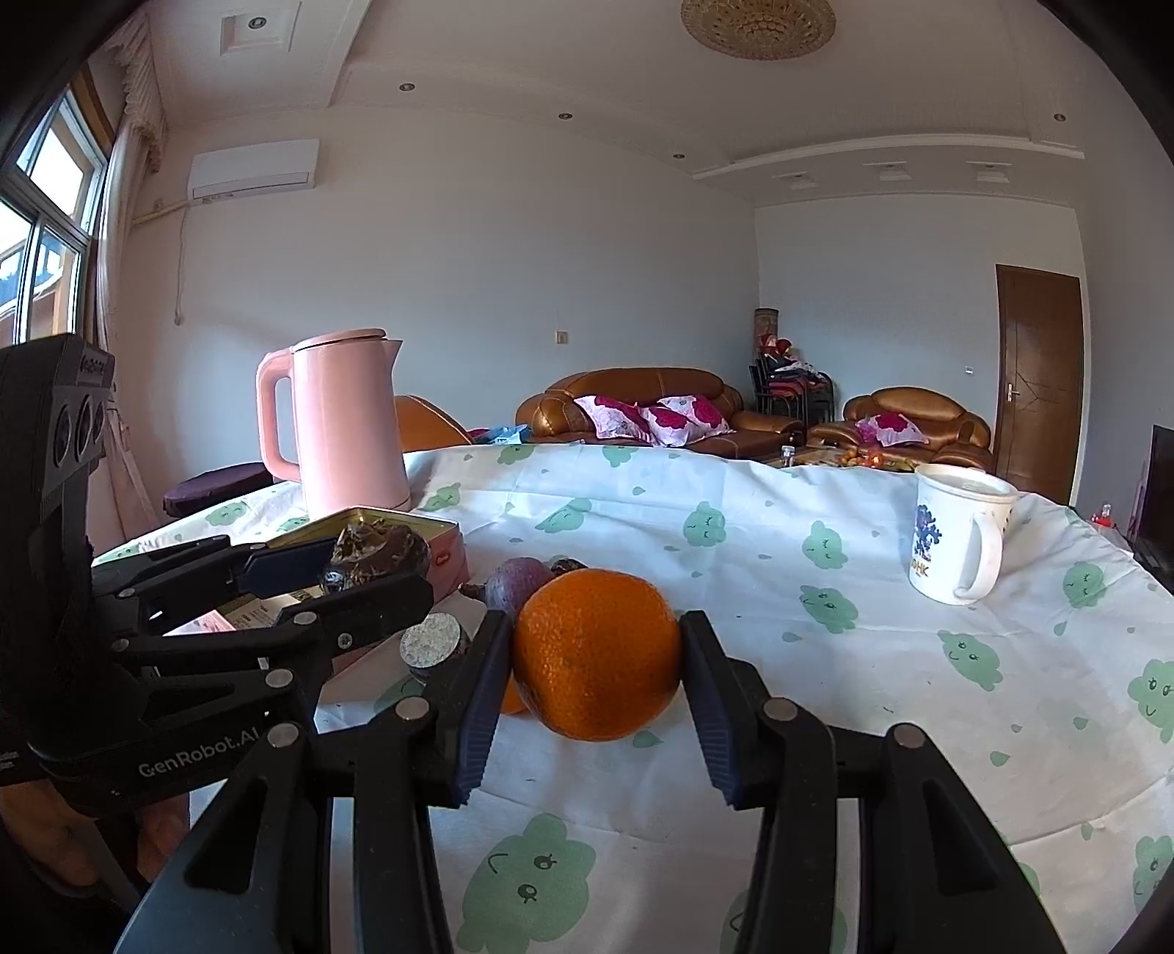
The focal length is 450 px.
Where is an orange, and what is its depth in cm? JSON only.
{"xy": [596, 637], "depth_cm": 10.2}
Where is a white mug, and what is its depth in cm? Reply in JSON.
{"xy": [963, 508], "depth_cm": 24.7}
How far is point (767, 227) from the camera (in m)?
3.905
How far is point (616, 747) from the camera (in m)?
0.188
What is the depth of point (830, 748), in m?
0.061
